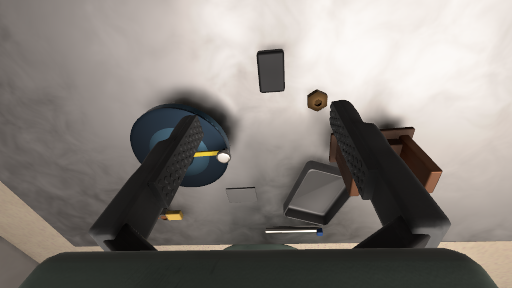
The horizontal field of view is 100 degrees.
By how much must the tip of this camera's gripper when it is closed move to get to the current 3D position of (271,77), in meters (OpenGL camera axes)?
(0.017, 0.075, -0.156)

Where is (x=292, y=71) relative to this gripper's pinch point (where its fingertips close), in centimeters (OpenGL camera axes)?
(4.7, 8.7, -16.7)

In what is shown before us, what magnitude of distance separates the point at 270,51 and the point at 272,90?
0.051 metres

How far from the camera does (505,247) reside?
183.5 centimetres

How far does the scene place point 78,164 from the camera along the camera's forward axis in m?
0.436

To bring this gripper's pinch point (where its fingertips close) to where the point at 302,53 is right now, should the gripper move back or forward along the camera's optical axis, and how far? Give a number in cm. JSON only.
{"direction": "forward", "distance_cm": 15.3}

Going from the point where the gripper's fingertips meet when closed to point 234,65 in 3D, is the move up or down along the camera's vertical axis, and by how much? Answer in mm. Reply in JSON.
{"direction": "up", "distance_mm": 95}

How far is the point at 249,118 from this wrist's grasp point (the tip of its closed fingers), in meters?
0.217

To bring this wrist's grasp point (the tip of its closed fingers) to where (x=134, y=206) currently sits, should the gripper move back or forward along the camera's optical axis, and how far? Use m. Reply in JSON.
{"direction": "back", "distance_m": 0.055}

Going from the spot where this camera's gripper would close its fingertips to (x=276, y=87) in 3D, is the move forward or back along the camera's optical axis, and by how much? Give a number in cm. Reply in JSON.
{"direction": "forward", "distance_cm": 16.3}

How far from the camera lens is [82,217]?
54.5cm

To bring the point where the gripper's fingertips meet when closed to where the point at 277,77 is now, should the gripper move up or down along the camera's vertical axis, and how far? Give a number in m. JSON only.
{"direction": "up", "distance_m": 0.074}

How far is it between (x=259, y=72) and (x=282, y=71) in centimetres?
3.1

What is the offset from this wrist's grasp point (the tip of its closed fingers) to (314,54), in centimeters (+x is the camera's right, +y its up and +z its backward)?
(7.4, 10.4, -15.2)

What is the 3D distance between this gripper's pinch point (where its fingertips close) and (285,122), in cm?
22.0

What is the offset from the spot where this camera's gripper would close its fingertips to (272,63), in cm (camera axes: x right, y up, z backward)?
(1.7, 9.0, -14.5)

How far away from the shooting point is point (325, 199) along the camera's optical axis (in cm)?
44.3

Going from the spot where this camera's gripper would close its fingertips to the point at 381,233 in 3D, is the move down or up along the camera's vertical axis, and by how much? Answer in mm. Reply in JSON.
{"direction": "down", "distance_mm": 40}

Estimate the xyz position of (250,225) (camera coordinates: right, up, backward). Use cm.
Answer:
(-1.3, -19.7, -51.7)

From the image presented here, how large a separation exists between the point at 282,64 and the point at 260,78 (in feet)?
0.112
